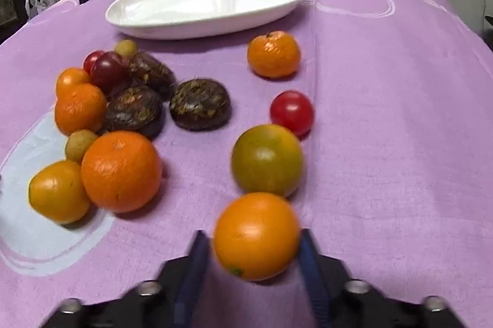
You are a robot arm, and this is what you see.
[request] Horizontally speaking, is the red cherry tomato @ (87, 60) between the small red tomato @ (291, 109) and the right edge of the image?
[reply] no
[request] Working rightmost-first in the camera view, which should be grasped before the other, the red cherry tomato @ (87, 60) or the small orange @ (257, 230)?
[reply] the small orange
[request] Compared with the small orange @ (257, 230), does the small red tomato @ (291, 109) need the focus ring turned more toward infinity?
[reply] yes
